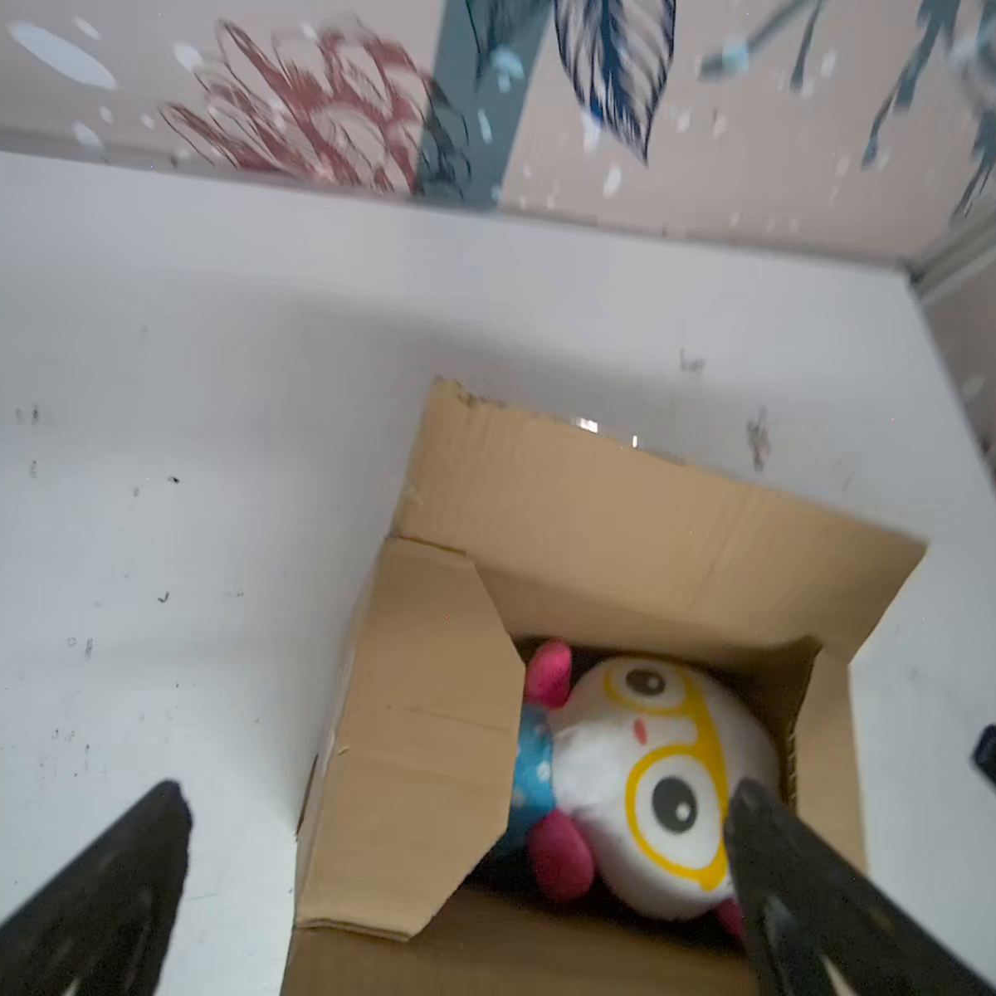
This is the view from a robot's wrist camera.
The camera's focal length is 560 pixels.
What's the forward offset of the box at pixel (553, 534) from the fingertips along the tool axis?
=> 0.149 m
What's the forward offset of the plush toy from the fingertips along the tool axis?
=> 0.130 m
hand lined up w/ the box to within 0.03 m?
=> no
Align with the plush toy: left or right?
=> right
